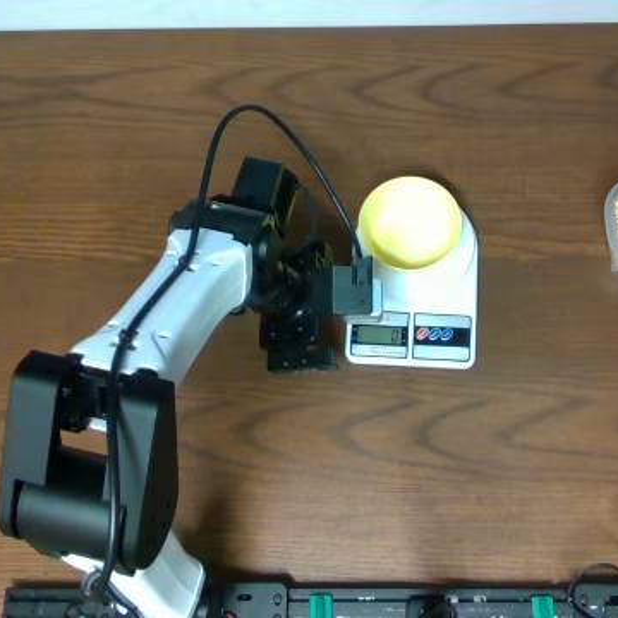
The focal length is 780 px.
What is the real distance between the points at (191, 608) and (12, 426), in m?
0.30
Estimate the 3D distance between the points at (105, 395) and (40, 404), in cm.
4.0
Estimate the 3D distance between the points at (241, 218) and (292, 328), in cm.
17.6
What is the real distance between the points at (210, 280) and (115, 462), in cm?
16.1
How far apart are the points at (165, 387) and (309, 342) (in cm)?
32.0
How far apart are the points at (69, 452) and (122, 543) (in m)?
0.07
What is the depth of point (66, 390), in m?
0.49
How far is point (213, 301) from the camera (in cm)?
58.0
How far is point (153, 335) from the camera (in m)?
0.51
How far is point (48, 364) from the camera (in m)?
0.47
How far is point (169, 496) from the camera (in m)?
0.51
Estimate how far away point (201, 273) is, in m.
0.57
